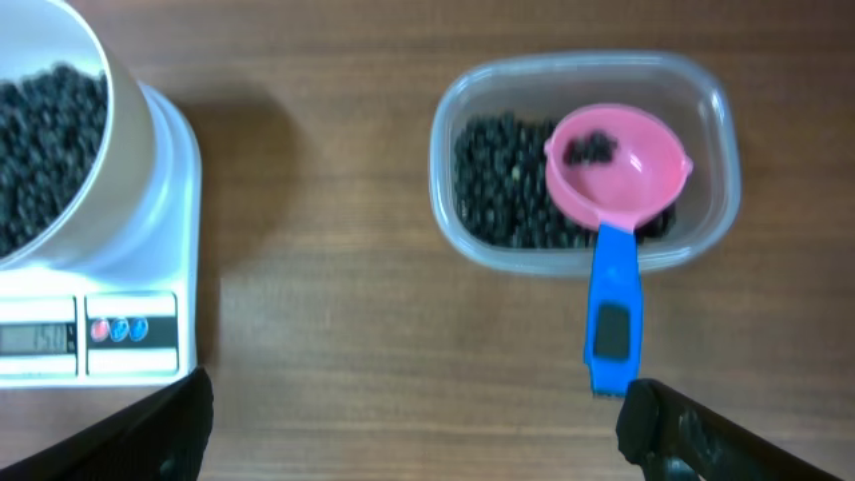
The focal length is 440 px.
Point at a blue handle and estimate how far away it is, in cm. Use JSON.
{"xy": [616, 295], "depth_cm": 20.4}
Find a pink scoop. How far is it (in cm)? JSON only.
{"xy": [616, 193], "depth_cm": 26.9}
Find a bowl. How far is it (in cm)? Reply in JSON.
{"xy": [539, 86], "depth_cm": 25.2}
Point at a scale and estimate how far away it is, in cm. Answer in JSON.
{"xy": [96, 315], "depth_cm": 29.2}
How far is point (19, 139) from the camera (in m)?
0.276
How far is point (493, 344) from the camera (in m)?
0.291
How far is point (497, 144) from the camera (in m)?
0.274
